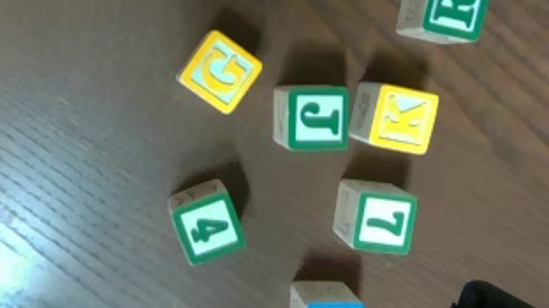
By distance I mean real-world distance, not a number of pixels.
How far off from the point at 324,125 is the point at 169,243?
103mm

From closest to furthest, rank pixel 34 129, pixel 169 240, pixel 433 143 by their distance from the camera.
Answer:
pixel 34 129 → pixel 169 240 → pixel 433 143

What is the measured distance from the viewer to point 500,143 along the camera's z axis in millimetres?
339

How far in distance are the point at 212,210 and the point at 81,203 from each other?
72 millimetres

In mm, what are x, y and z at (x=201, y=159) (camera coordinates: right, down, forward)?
(-39, 3, 303)

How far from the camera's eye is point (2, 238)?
28.5 centimetres

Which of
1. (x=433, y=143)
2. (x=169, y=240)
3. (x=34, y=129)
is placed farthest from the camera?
(x=433, y=143)

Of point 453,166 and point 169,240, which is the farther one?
point 453,166

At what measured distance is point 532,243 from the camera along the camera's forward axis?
0.353 m

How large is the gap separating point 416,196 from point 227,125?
0.110 metres

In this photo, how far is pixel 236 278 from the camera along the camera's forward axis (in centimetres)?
31.7

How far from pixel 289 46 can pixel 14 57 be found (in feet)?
0.469

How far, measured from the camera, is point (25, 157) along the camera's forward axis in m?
0.281

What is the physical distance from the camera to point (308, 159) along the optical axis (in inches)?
12.44

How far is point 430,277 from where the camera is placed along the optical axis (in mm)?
342

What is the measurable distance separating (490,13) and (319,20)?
0.306ft

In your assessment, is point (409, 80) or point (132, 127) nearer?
point (132, 127)

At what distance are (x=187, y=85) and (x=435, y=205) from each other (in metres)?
0.157

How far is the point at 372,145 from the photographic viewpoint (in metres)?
0.323

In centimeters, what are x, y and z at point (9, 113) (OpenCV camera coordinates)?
(-13.6, -2.0, 27.6)

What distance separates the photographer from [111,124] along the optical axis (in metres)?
0.289

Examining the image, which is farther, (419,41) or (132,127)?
(419,41)

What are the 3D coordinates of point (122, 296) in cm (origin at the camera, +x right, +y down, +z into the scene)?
(-8.2, 7.7, 30.4)
